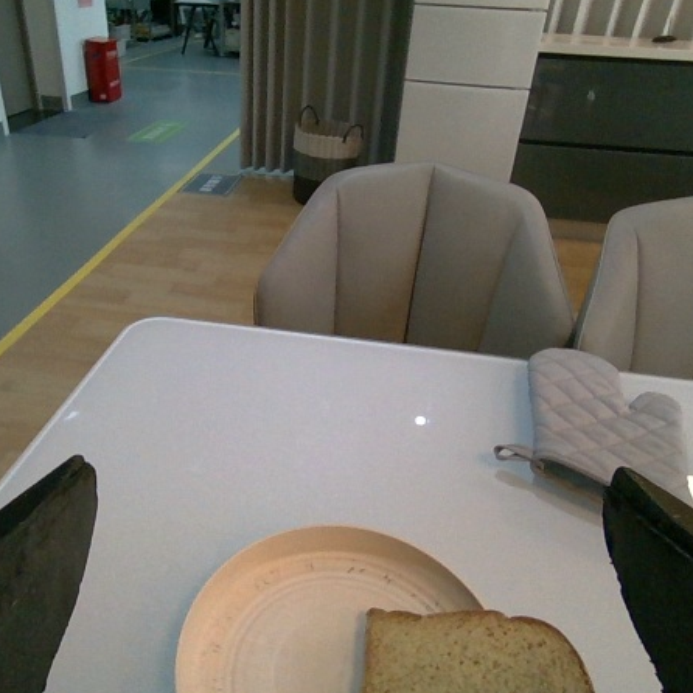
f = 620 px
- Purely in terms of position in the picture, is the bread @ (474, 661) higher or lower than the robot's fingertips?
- lower
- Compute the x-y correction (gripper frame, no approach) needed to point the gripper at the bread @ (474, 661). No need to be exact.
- 11cm right / 30cm down
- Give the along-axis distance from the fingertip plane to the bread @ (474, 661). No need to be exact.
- 17cm
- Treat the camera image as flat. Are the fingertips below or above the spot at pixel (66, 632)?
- above
